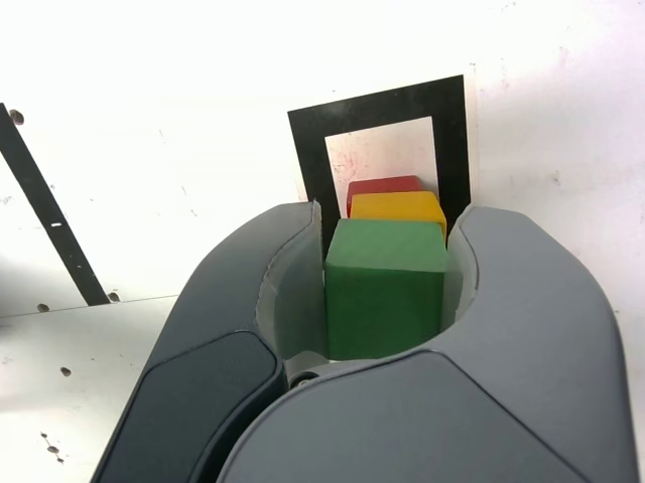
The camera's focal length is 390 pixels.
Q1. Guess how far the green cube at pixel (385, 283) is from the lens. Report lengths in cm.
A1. 11.1

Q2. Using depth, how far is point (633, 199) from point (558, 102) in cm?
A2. 7.7

